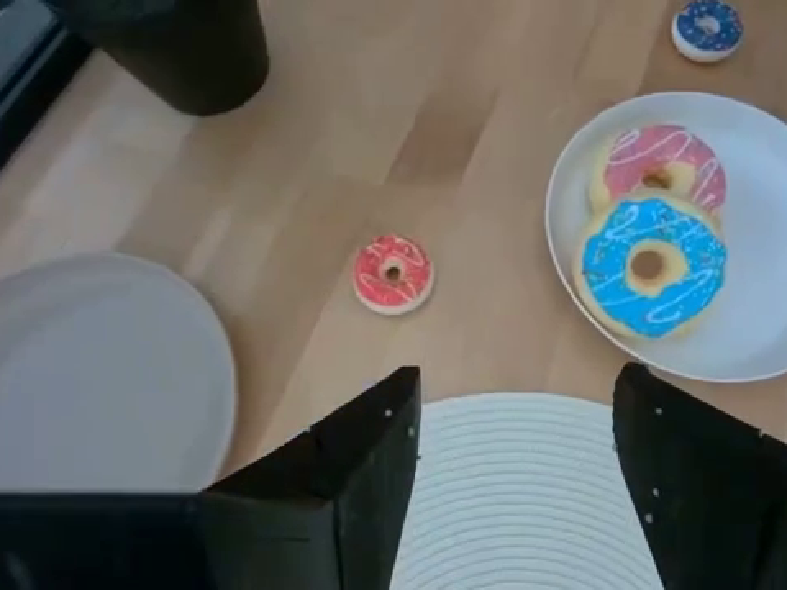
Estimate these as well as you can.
The real width of the larger blue donut near (643, 220) is roughly 70mm.
A grasp on the sprinkled donut near (392, 279) requires a jaw opening of about 48mm.
The actual distance between the sprinkled donut near (392, 279) and the pink donut near (658, 156) is close to 181mm.
